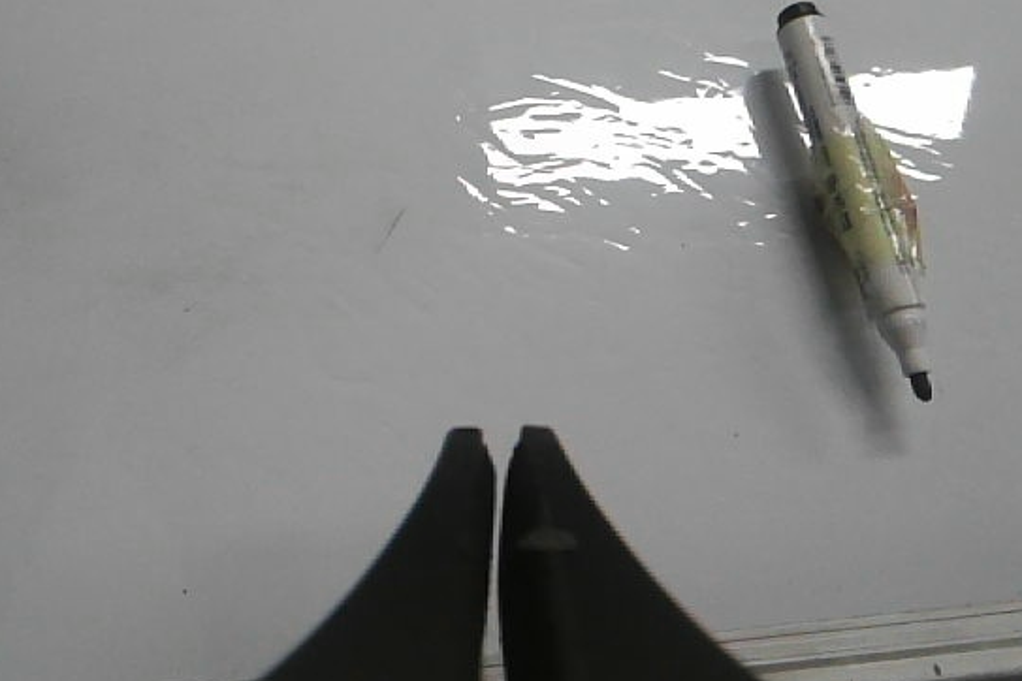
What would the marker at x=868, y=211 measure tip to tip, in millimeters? about 109 millimeters
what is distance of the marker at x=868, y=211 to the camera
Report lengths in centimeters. about 27.6 centimeters
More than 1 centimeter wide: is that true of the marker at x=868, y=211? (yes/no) yes
